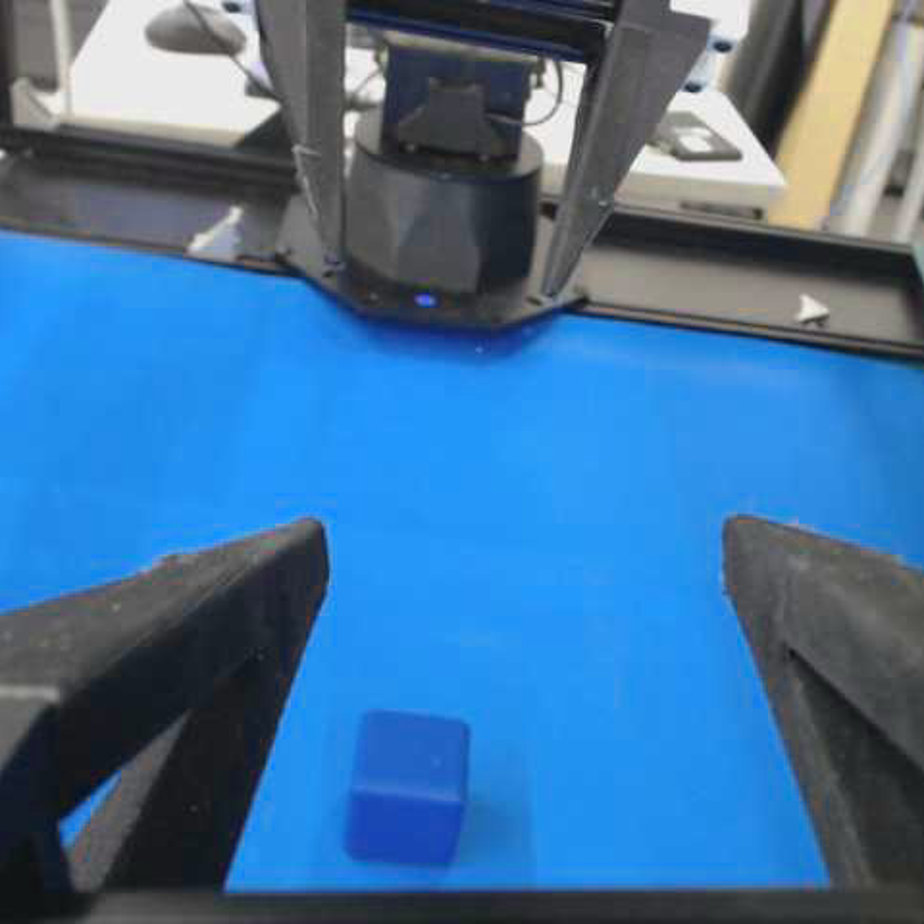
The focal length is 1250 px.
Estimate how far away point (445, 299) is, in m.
0.75
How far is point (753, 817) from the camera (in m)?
0.49
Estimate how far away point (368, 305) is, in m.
0.73
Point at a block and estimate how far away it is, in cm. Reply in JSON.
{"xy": [409, 786], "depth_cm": 40.8}
